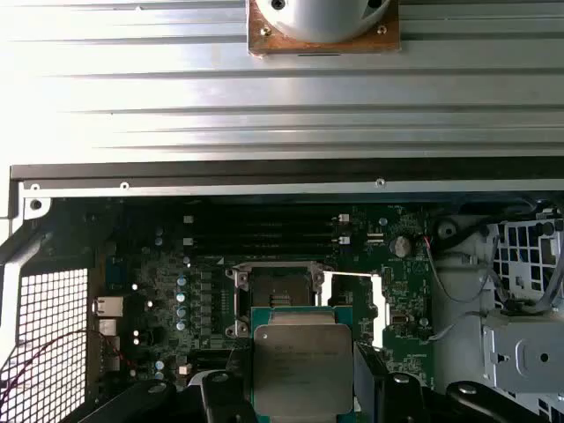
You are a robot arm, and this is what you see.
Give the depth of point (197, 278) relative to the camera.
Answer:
about 0.331 m
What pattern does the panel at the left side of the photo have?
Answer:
It has a grid of small, light openings separated by dark lines.
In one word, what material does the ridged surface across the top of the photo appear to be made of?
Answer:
Metal
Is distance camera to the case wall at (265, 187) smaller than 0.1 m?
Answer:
no
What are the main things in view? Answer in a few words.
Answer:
Circuit board, processor, gripper, computer case, cables
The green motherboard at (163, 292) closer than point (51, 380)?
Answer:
no
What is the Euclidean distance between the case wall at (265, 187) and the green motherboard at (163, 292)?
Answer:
about 0.199 m
